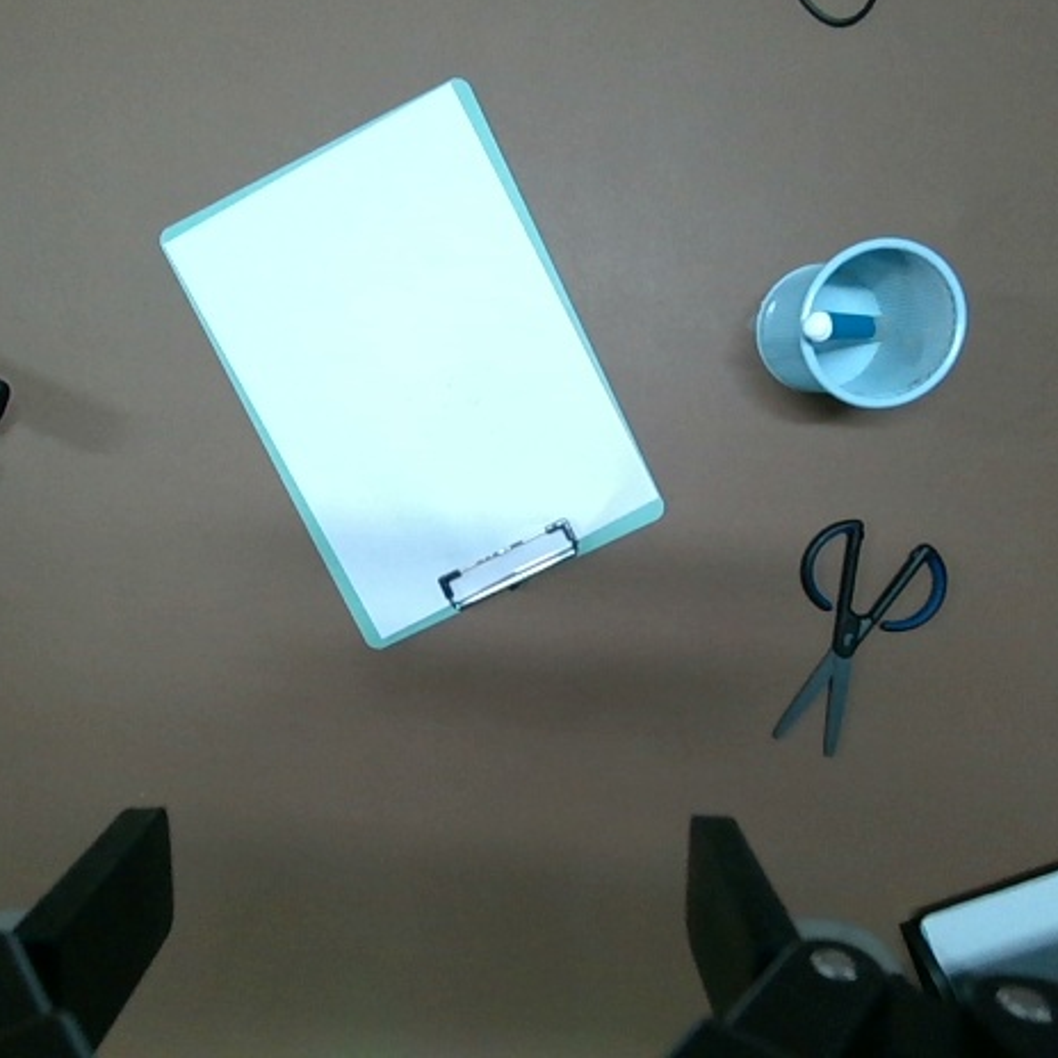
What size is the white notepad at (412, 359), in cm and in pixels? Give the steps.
Real span ≈ 30.3 cm
Edge pixels: (311, 156), (522, 579)
Span in the image = sqrt((522 - 311)^2 + (579 - 156)^2) = 473 px
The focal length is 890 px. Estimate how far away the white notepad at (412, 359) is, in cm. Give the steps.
Depth = focal length * real span / span in the image = 890 * 30.3 / 473 = 57.0 cm
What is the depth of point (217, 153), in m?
0.560
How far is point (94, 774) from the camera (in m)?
0.624
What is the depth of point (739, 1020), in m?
0.092
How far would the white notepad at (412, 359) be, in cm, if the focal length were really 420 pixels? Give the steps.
Depth = focal length * real span / span in the image = 420 * 30.3 / 473 = 26.9 cm
